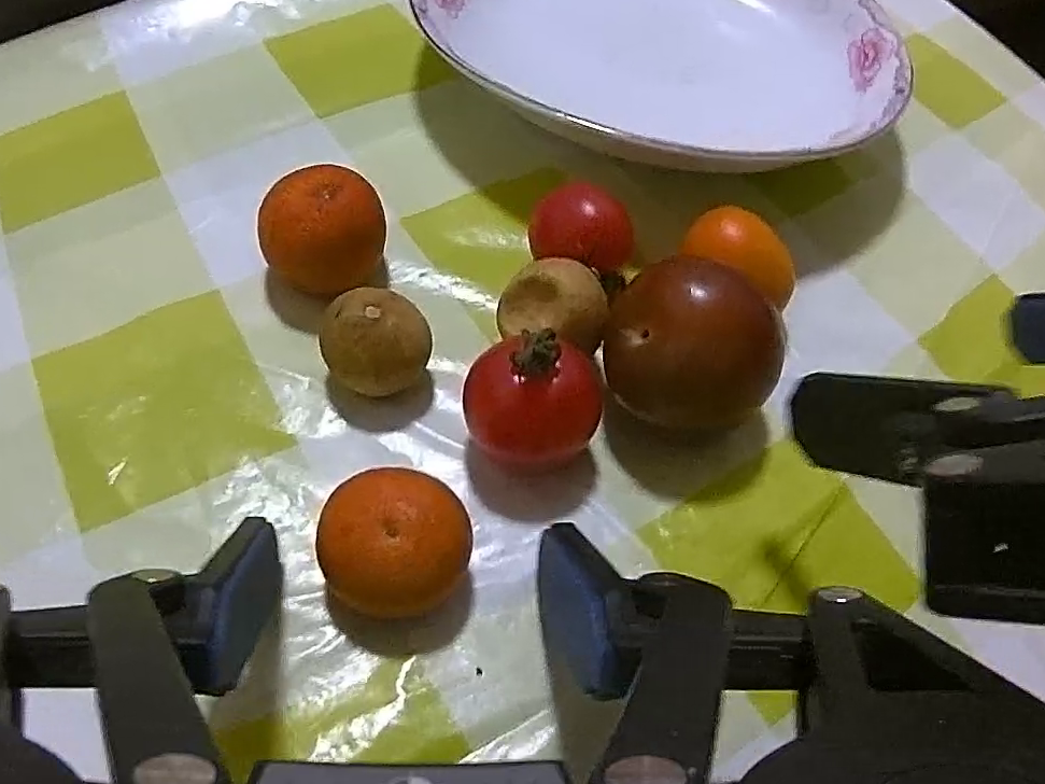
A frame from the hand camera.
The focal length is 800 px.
- If a cover slid in from the right edge of the image, would the tangerine at [733, 238] be hidden after or before the red tomato at [530, 399]?
A) after
B) before
- B)
- For someone standing behind the camera and facing the same way, is the tangerine at [733, 238] to their left or right of the red tomato at [530, 399]?
A) left
B) right
- B)
